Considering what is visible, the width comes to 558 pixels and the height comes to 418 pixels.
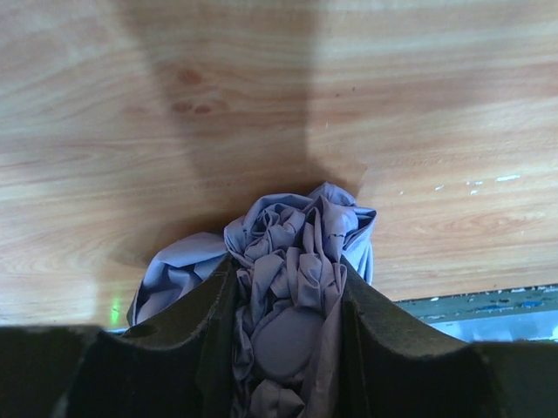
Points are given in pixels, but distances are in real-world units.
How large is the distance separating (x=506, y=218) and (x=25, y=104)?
0.20 m

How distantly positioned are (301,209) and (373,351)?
0.07m

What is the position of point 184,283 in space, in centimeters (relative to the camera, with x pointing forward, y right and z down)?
(15.9, -4.0, 3.1)

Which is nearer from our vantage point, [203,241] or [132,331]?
[132,331]

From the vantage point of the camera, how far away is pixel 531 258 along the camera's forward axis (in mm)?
246

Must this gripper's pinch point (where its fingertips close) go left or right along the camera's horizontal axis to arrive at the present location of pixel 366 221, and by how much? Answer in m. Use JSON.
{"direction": "right", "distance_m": 0.029}

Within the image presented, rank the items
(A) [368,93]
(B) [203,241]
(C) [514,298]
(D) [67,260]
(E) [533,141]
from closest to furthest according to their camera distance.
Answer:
1. (A) [368,93]
2. (E) [533,141]
3. (B) [203,241]
4. (D) [67,260]
5. (C) [514,298]

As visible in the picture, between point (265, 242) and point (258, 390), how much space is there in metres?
0.05

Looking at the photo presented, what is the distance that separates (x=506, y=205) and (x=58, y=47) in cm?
17.7

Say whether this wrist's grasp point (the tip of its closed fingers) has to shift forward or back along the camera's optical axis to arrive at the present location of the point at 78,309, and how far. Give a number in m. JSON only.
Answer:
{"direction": "forward", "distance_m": 0.128}

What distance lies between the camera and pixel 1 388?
31 millimetres

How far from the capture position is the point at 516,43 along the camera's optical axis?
86 millimetres

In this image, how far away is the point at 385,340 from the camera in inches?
2.65

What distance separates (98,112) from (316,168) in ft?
0.22

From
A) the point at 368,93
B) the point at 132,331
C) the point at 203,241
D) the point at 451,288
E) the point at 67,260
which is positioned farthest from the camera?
the point at 451,288

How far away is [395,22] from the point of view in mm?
79

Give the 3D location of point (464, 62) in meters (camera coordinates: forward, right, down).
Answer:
(0.091, 0.045, -0.036)

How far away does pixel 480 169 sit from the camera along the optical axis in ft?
0.45

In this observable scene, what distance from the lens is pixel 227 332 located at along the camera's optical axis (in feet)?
0.31

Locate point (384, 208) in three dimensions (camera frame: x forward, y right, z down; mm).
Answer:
(162, 46, 0)

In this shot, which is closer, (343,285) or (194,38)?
(194,38)

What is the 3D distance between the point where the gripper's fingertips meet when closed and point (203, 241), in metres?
0.04

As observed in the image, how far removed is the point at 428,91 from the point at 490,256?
0.18 m

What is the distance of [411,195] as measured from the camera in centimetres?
15.2

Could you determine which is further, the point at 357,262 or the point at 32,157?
the point at 357,262

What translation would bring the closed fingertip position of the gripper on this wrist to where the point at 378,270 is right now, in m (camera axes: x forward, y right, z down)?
(0.095, 0.062, 0.021)

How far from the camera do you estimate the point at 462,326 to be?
18.26 inches
